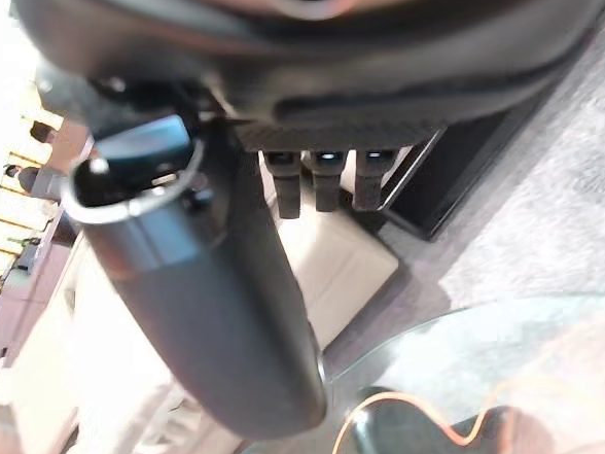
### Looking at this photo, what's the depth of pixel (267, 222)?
7.5 centimeters

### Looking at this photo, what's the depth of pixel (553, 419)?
22.5 centimeters

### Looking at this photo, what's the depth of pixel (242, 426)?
7.9 centimeters

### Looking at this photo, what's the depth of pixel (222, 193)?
6.1 centimeters

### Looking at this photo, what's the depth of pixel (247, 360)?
7.0 centimeters

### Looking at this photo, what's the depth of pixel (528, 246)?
58.2 centimeters

